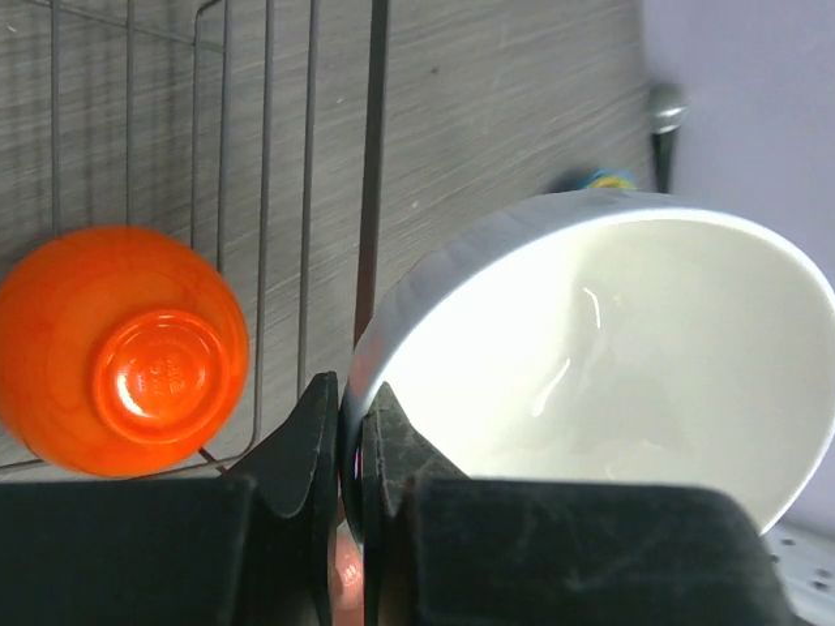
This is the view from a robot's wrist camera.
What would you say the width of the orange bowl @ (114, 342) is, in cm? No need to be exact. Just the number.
10
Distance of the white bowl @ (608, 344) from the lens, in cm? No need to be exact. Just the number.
17
